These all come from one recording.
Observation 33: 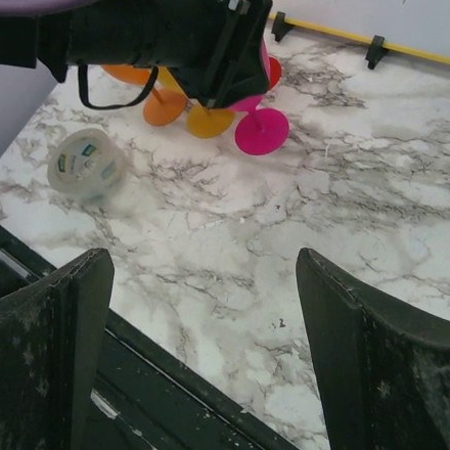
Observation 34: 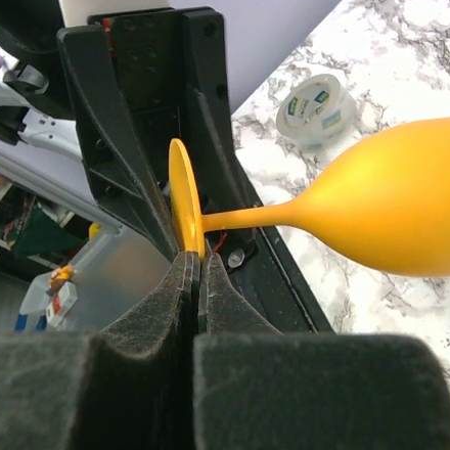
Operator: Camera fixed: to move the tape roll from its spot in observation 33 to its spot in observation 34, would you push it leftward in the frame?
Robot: no
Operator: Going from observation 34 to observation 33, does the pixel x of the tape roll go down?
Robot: yes
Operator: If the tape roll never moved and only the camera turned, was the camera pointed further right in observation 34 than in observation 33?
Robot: no
